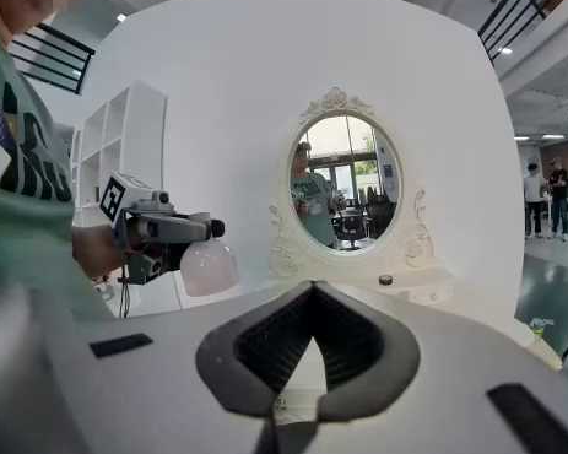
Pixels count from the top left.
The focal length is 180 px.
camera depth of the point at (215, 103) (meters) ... 0.80
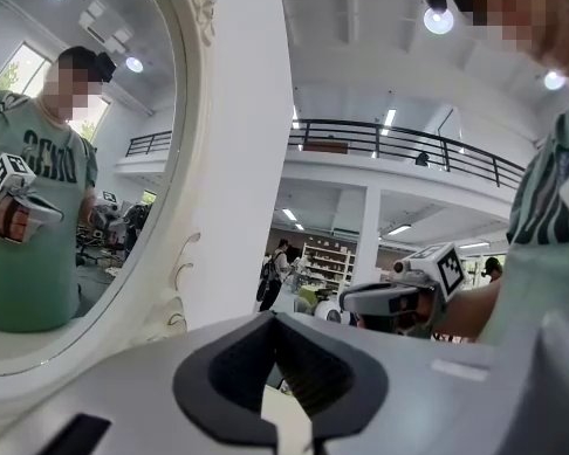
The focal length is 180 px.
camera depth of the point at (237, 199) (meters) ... 0.49
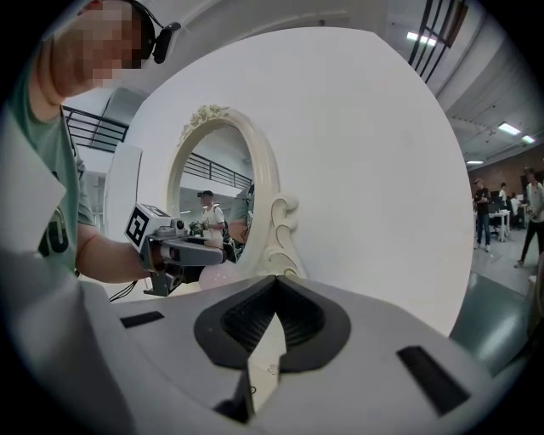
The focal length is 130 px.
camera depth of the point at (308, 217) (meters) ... 0.29
